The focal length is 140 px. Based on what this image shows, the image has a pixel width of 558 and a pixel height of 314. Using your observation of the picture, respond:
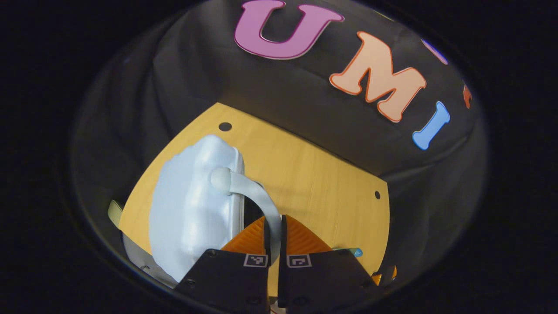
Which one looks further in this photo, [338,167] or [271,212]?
[338,167]

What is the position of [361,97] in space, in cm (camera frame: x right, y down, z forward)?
(27.6, -23.8, 36.5)

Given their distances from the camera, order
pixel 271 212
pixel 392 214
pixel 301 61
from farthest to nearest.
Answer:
pixel 392 214 → pixel 301 61 → pixel 271 212

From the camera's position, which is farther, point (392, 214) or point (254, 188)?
point (392, 214)

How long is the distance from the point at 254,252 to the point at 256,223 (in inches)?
1.70

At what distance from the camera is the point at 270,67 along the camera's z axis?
369 millimetres

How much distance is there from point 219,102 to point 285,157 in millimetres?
434

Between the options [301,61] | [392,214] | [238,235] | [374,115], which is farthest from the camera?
[392,214]

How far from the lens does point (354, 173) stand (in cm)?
62.0

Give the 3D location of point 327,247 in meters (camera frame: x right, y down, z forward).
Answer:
(0.036, 0.075, 0.082)

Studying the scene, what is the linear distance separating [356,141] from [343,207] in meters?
0.317

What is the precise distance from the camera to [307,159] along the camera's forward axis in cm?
57.2

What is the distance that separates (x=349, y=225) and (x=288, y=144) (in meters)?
0.463

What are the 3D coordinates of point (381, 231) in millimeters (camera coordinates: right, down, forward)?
(523, 413, 477)

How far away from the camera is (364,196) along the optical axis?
1.839 feet

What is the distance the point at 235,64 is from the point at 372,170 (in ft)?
2.810

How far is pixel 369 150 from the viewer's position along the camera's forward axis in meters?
0.541

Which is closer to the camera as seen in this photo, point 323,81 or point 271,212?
point 271,212

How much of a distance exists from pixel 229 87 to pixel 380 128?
64.0cm

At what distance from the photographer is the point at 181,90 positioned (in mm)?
499

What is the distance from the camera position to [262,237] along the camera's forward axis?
98mm

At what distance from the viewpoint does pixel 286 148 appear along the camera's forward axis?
572 millimetres

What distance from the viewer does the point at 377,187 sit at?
629 mm
